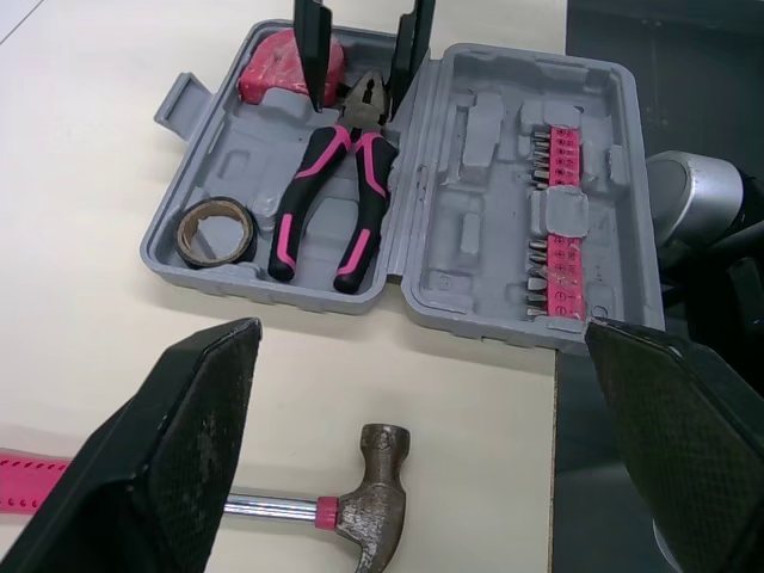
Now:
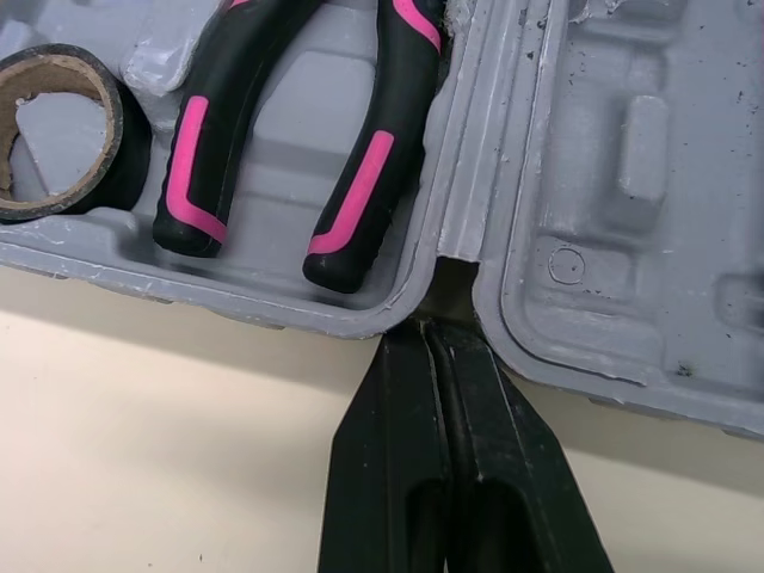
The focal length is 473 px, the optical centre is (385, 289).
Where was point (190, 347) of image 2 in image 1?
[278, 325]
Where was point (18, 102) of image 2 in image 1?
[199, 220]
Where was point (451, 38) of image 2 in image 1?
[390, 193]
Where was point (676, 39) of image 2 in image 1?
[487, 191]
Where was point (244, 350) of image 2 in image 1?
[303, 325]
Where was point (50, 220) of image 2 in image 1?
[227, 265]
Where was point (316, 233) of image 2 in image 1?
[340, 267]
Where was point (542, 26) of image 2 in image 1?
[424, 188]
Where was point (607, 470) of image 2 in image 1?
[465, 365]
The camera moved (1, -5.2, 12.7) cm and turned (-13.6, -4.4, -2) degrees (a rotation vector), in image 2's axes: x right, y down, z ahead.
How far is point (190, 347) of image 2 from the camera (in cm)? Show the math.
Match in image 1: (278, 325)
Lens distortion: small
Corrected for the turn = (278, 325) rotated by (13.6, 4.4, 2) degrees = (316, 209)
Parallax in y = 209 − 347 = -138 px
Pixels from centre = 209 − 289 = -80 px
Depth = (focal length × move down − pixels from centre × move ahead) ÷ parallax = (473 × (-5.2) − (-80) × 12.7) ÷ (-138) = (-2459.6 − (-1016)) ÷ (-138) = -1443.6 ÷ (-138) = 10.5 cm
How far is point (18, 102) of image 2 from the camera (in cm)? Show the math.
Match in image 1: (199, 220)
Lens distortion: small
Corrected for the turn = (199, 220) rotated by (13.6, 4.4, 2) degrees = (234, 96)
Parallax in x = 234 − 18 = 216 px
Pixels from centre = 234 − 385 = -151 px
Depth = (focal length × move right − pixels from centre × move ahead) ÷ parallax = (473 × 1 − (-151) × 12.7) ÷ 216 = (473 − (-1917.7)) ÷ 216 = 2390.7 ÷ 216 = 11.1 cm
